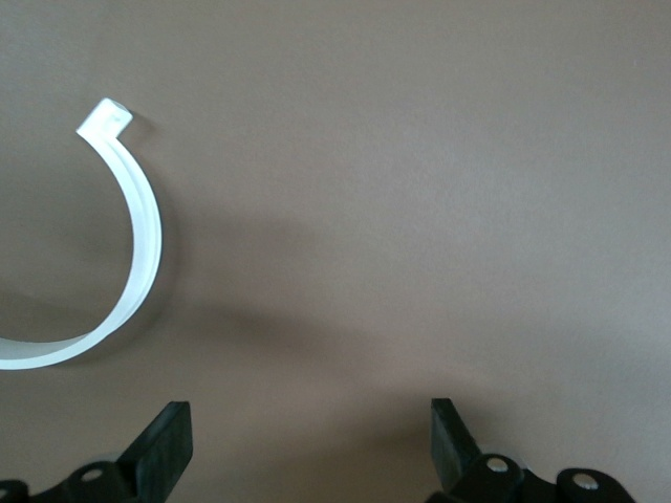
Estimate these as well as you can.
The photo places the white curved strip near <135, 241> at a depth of 9 in.
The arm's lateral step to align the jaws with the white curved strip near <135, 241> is 4 in left.
